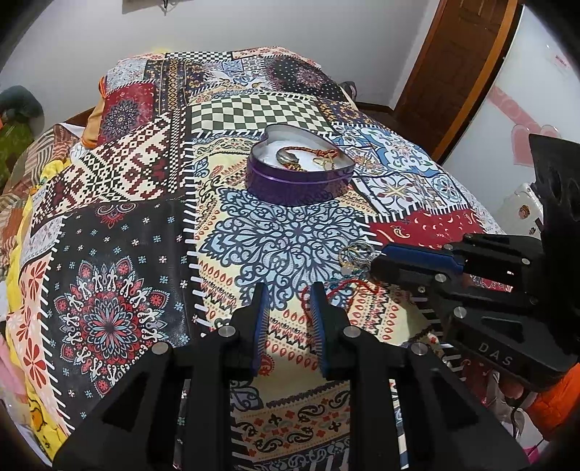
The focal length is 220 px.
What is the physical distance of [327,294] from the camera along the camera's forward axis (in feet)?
0.460

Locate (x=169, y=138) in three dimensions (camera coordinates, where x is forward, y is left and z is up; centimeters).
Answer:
(23.0, 15.2, 11.8)

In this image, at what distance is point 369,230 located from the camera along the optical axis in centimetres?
18.1

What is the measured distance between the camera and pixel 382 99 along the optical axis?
5.918 ft

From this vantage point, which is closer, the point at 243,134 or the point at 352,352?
the point at 352,352

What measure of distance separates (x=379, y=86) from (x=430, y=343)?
224.8 centimetres

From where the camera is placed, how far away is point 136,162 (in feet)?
0.664

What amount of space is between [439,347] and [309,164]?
0.186 metres

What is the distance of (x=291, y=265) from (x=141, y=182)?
0.184 metres

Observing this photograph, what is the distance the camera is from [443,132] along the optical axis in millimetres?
1369

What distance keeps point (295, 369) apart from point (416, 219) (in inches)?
7.03

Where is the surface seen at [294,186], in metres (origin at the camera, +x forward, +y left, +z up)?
(0.174, -0.003, 0.037)

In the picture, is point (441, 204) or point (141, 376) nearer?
point (141, 376)

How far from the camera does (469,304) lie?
3.21 inches

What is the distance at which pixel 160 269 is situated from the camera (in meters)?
0.144

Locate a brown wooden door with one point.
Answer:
[456, 69]

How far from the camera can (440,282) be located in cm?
9.8

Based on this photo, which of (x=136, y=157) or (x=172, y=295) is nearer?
(x=172, y=295)
